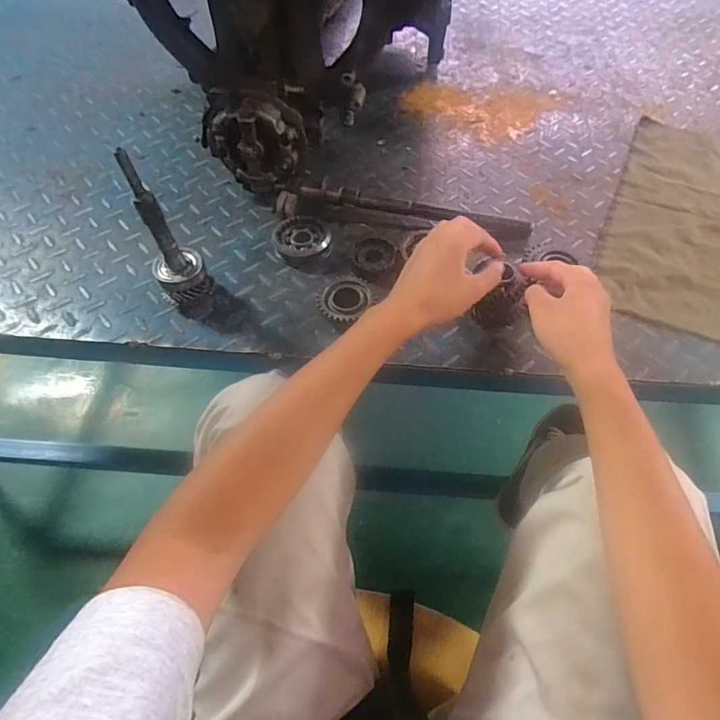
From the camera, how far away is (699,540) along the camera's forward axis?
0.901 feet

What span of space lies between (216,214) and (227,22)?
226mm

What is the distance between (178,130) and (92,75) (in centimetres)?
26.8

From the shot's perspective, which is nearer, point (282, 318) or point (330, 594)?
point (330, 594)

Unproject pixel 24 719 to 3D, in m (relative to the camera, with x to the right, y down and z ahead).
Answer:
(-0.146, 0.158, 0.207)

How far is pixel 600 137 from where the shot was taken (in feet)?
2.22

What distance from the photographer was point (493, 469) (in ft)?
3.85

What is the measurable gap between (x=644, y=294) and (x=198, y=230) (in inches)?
22.20

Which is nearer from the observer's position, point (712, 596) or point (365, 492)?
point (712, 596)

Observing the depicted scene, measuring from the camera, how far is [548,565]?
361 mm

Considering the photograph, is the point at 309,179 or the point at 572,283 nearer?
the point at 572,283

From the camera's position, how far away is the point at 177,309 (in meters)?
0.54

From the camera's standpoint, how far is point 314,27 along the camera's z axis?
0.60m

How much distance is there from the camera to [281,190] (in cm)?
60.8

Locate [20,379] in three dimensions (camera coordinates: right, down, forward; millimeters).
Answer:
(-1035, 64, 1486)

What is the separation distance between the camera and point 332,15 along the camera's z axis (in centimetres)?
89.8

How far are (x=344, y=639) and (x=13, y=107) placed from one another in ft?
3.06

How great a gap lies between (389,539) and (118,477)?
2.275 ft

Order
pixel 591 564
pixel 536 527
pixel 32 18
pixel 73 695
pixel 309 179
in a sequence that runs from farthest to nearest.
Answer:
pixel 32 18 > pixel 309 179 > pixel 536 527 > pixel 591 564 > pixel 73 695

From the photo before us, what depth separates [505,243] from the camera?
0.58m

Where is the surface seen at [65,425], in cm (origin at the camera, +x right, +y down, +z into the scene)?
(-85.2, 19.6, 139.9)

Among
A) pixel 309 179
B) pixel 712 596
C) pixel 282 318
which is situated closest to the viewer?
pixel 712 596

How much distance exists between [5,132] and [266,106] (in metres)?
0.46
